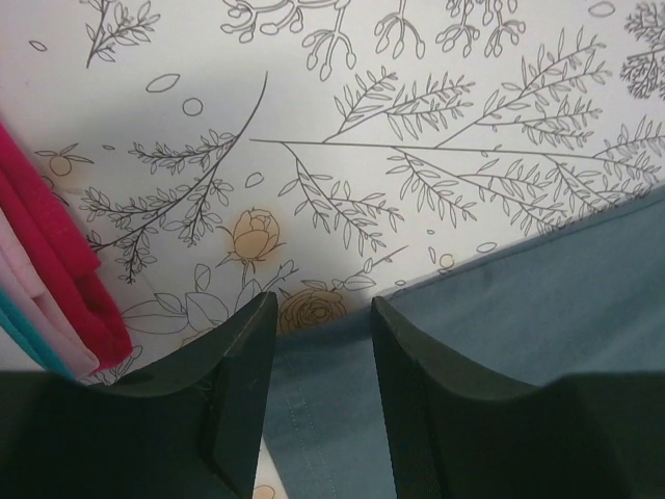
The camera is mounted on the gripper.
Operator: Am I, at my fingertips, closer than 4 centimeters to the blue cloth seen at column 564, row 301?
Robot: no
